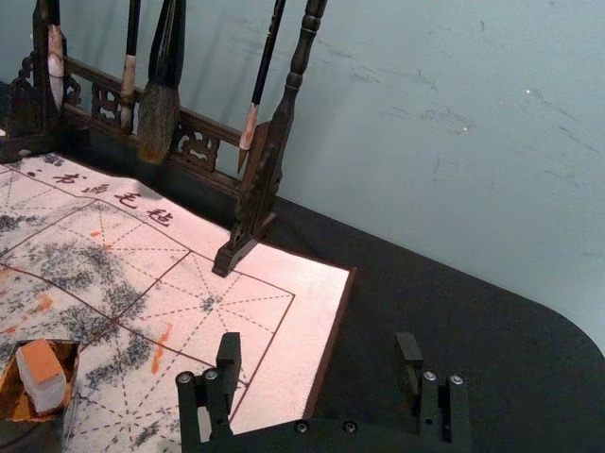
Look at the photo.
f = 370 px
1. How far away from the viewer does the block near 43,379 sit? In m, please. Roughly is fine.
Looks like 0.15 meters.
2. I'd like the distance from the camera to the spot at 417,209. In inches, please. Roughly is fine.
Looks like 17 inches.
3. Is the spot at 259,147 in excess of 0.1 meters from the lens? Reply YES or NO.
YES
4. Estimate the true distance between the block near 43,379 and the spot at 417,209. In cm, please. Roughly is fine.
About 37 centimeters, straight-line.
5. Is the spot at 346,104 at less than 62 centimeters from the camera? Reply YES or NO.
YES
